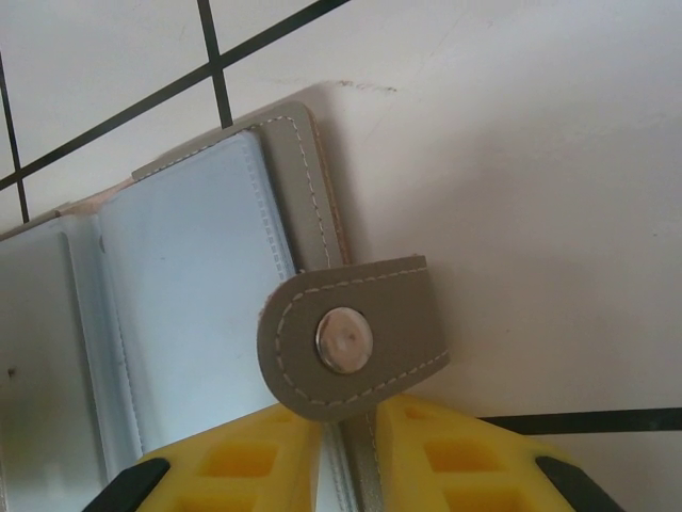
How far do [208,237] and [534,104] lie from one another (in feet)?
0.252

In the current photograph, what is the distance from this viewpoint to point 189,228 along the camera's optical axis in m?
0.105

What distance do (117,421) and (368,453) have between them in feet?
0.243

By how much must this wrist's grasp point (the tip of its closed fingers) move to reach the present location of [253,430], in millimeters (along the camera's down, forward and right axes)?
(-5, -20, -17)

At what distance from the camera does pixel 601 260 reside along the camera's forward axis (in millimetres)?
76

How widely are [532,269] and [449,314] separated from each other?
19 millimetres

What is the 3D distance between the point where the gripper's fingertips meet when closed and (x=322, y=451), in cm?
1.4

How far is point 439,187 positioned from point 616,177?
0.032m

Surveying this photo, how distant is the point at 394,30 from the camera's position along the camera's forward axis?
0.299 ft

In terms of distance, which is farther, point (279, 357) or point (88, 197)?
point (88, 197)

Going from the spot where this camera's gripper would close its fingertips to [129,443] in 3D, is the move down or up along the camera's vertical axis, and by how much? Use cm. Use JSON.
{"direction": "down", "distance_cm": 1.8}

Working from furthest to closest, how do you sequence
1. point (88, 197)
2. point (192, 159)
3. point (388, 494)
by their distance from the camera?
point (88, 197)
point (192, 159)
point (388, 494)

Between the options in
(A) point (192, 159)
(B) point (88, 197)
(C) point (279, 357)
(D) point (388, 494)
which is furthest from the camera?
(B) point (88, 197)

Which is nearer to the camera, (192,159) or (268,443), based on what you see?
(268,443)

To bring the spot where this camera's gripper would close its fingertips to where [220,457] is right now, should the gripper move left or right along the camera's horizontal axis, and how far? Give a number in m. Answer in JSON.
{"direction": "left", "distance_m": 0.022}

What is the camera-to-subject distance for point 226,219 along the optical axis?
100 millimetres

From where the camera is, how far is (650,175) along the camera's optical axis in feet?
0.237

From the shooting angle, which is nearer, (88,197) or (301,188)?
(301,188)

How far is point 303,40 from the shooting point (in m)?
0.101

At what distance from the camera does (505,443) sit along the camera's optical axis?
2.64 inches

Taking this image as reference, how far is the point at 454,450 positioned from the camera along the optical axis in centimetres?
7.1

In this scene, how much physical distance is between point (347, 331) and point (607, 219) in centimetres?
5.2

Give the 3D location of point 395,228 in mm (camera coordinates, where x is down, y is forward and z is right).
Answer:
(-7, 93, 12)

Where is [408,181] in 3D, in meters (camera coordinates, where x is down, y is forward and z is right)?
(-0.017, 0.091, 0.015)

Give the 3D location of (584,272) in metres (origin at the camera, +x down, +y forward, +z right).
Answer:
(0.002, 0.077, 0.045)

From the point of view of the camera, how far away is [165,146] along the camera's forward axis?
0.401ft

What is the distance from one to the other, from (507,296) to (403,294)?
0.024 metres
